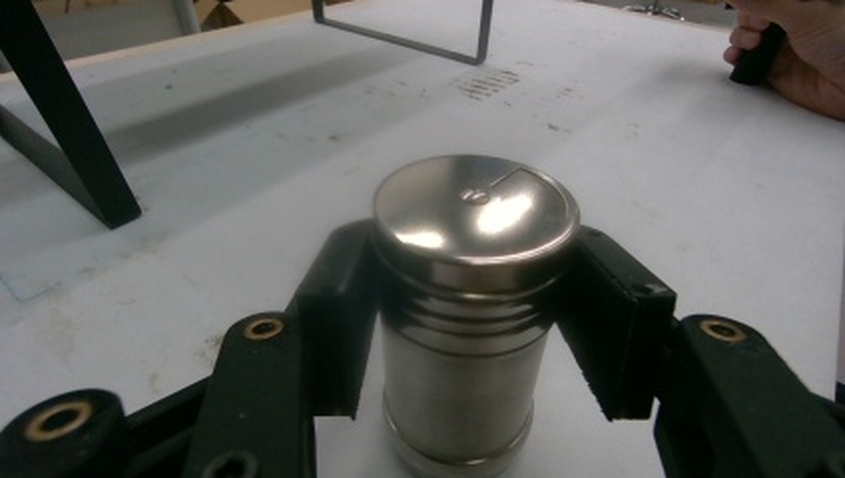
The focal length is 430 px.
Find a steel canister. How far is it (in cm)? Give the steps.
Pixel: (477, 216)
Opposite edges: (381, 316), (549, 316)
Span in pixels = 549 − 381 = 168 px
Physical span ≈ 3.2 cm
Distance = focal length × physical span ÷ span in pixels = 430 × 3.2 ÷ 168 = 8.2 cm
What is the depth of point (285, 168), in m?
0.24
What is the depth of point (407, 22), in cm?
47.7
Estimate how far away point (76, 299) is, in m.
0.16
